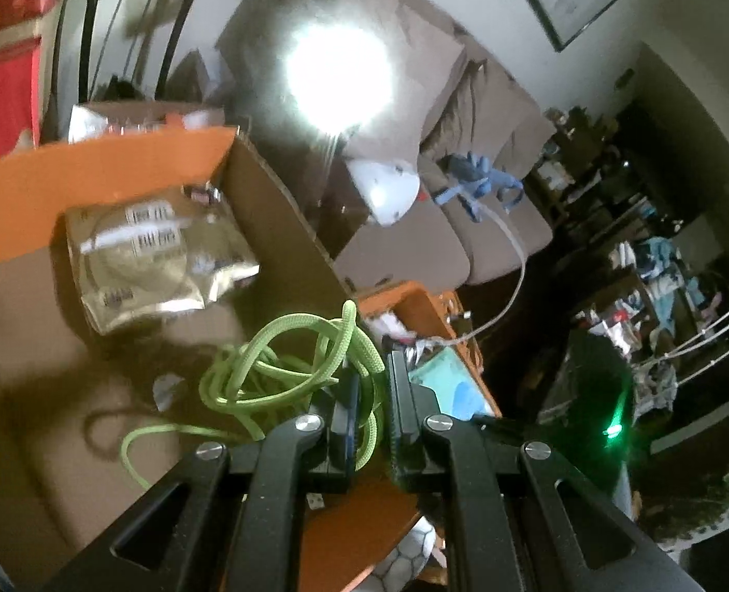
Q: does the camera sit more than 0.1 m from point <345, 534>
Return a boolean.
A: True
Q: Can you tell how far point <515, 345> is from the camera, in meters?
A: Approx. 1.505 m.
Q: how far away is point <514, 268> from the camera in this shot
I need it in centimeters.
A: Approx. 125.6 cm.
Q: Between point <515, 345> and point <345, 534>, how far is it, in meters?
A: Approx. 1.564 m.
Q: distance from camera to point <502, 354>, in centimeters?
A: Approx. 140.2 cm.
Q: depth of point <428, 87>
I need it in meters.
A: Approx. 0.827 m.
